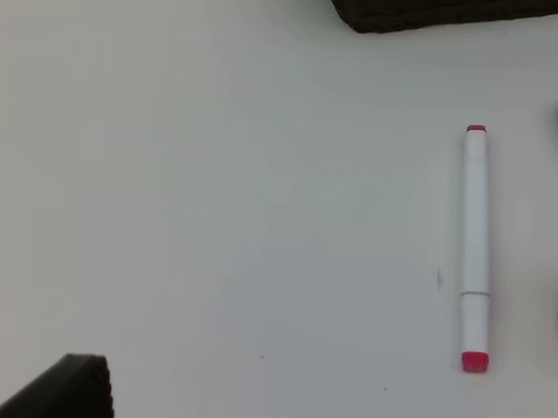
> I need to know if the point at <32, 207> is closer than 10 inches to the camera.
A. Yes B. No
B
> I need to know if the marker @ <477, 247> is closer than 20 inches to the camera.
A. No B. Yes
B
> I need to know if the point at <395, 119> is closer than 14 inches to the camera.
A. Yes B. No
B
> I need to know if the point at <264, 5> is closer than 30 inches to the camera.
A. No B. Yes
B
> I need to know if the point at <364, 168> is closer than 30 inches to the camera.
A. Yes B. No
A
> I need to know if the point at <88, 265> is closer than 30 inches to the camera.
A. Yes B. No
A
